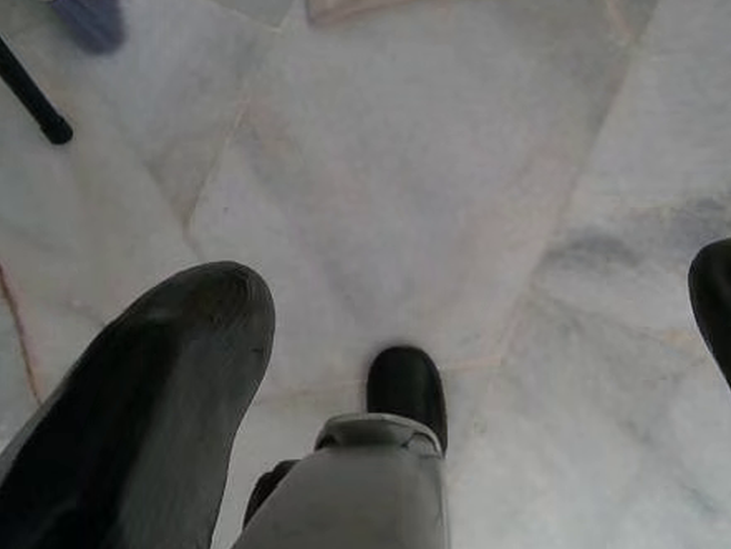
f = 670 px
<question>What is the Euclidean distance between point (x=443, y=148) and point (x=610, y=413)?
Options: 708 millimetres | 454 millimetres | 187 millimetres | 291 millimetres</question>
<answer>291 millimetres</answer>
<question>What depth does the camera see point (x=557, y=27) at?
Options: 150 millimetres | 73 millimetres | 305 millimetres | 622 millimetres</question>
<answer>622 millimetres</answer>
<question>From the camera, how far is point (x=610, y=413)?
Options: 617 millimetres | 131 millimetres | 284 millimetres</question>
<answer>617 millimetres</answer>
<question>What distance is point (x=453, y=360) from the camera at?
Options: 1308 millimetres | 2697 millimetres | 634 millimetres</question>
<answer>634 millimetres</answer>
<question>What's the depth of point (x=297, y=342) in this frame?
Options: 384 millimetres | 652 millimetres | 227 millimetres</question>
<answer>652 millimetres</answer>
<question>I'd like the distance from the camera to point (x=478, y=334).
Options: 631 millimetres | 250 millimetres | 397 millimetres | 1004 millimetres</question>
<answer>631 millimetres</answer>
